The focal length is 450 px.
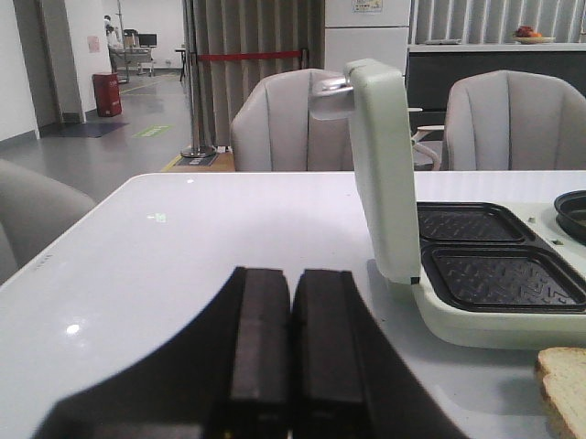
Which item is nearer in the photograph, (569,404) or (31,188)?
(569,404)

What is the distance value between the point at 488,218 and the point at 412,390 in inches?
20.77

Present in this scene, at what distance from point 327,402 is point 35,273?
570 millimetres

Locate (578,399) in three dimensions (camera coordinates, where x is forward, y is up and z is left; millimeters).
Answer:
(300, -133, -189)

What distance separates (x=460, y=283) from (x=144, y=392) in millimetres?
384

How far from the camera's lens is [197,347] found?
0.081 m

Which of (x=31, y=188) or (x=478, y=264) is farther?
(x=31, y=188)

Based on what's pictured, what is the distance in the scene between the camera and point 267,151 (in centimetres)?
146.9

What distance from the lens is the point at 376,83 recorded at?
1.027 feet

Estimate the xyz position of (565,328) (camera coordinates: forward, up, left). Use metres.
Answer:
(0.355, -0.102, -0.213)

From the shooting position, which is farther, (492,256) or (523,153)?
(523,153)

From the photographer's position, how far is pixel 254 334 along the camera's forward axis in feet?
0.288

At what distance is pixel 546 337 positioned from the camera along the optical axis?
360 mm

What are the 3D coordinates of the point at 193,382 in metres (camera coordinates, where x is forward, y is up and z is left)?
(0.070, -0.029, 0.016)

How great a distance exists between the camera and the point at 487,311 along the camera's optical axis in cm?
35.8

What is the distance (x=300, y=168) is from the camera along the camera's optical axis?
4.968ft

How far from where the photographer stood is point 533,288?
0.401 metres

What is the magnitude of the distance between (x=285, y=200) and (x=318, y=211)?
7.6 cm

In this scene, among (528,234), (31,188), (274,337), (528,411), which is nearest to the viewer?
(274,337)

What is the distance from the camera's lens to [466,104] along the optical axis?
1329 millimetres

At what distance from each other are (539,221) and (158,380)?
549 mm

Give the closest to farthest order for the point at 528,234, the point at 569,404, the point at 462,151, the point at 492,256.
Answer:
the point at 569,404
the point at 492,256
the point at 528,234
the point at 462,151

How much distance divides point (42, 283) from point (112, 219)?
0.623 ft
